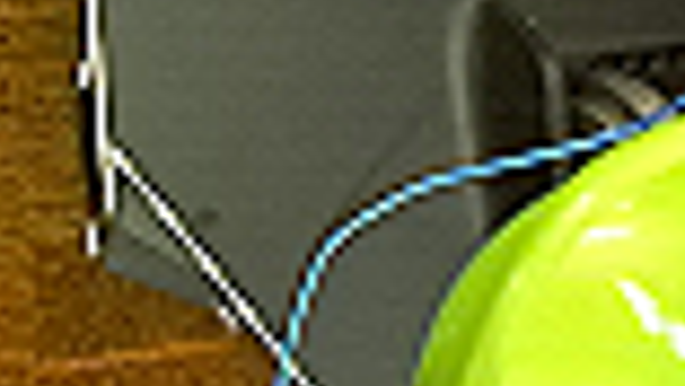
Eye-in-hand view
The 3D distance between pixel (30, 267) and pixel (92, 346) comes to 9.2cm.
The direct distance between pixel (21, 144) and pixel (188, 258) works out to 35.1cm.
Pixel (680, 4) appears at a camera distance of 52.4cm.
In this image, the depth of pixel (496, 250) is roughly 14.1cm.
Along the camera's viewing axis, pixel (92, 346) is 73.5cm out.
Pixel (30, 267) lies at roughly 71.5cm from the camera.
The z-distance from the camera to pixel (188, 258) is 41.3cm.
